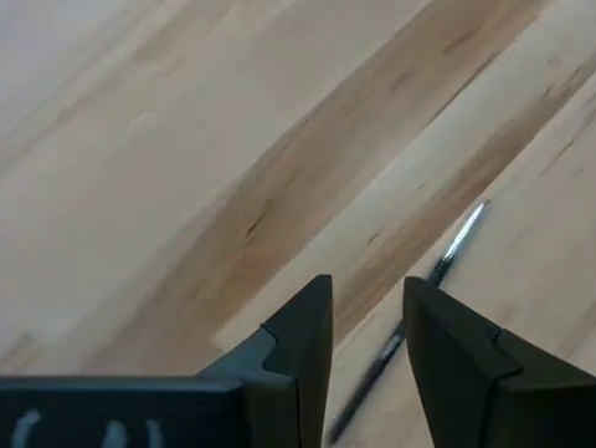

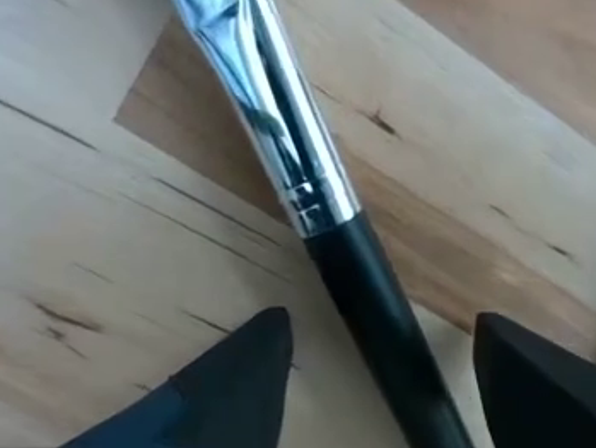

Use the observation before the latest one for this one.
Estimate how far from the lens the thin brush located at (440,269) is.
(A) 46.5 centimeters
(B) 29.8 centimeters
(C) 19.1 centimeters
(C)
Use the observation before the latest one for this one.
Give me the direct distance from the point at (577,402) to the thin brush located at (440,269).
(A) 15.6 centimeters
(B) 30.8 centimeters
(A)
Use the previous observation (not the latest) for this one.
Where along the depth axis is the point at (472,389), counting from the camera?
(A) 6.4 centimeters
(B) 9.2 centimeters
(A)
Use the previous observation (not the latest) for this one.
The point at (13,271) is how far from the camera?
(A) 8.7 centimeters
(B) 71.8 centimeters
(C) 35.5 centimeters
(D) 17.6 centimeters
(D)
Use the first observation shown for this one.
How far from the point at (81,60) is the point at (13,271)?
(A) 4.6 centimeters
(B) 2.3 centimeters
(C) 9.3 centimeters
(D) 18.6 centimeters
(C)
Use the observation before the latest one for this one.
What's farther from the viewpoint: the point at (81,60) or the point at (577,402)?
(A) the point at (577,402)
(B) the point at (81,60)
(B)
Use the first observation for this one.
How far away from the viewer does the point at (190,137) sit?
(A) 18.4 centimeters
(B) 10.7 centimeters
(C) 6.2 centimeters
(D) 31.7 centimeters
(A)
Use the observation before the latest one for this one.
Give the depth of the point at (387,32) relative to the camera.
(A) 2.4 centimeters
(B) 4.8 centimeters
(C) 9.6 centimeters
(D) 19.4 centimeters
(D)
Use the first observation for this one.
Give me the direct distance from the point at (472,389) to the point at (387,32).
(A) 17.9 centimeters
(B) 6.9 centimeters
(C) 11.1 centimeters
(A)
